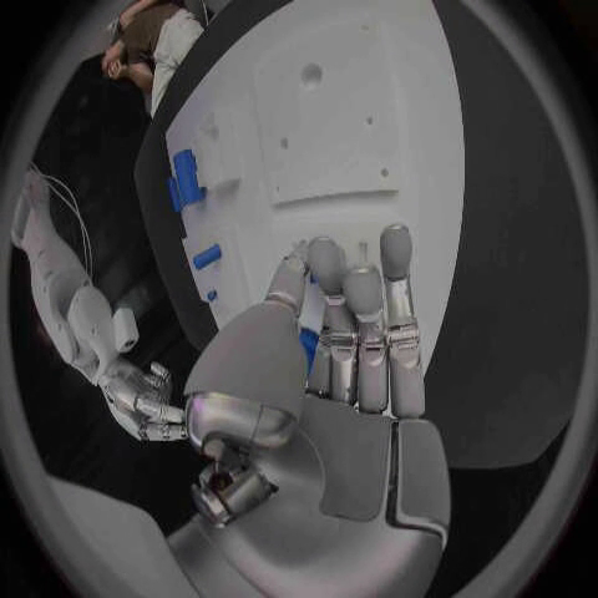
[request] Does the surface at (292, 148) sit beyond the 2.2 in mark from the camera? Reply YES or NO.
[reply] YES
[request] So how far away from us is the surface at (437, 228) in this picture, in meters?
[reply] 0.095 m
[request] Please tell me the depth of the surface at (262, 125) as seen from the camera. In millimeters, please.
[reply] 117 mm
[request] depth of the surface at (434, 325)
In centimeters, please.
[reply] 12.4 cm
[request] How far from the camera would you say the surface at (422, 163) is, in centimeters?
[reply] 8.3 cm
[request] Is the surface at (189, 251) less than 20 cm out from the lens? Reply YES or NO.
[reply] NO
